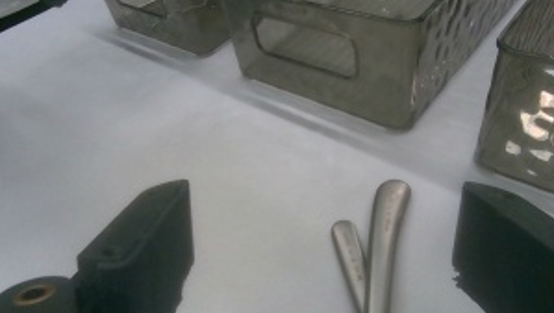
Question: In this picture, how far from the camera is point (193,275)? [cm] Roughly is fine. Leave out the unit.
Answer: 21

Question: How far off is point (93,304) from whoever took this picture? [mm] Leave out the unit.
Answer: 65

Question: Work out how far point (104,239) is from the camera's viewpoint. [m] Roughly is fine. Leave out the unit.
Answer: 0.07

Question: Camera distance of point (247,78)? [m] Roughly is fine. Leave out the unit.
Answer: 0.33

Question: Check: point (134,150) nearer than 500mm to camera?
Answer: Yes.

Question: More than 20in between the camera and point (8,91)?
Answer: No.

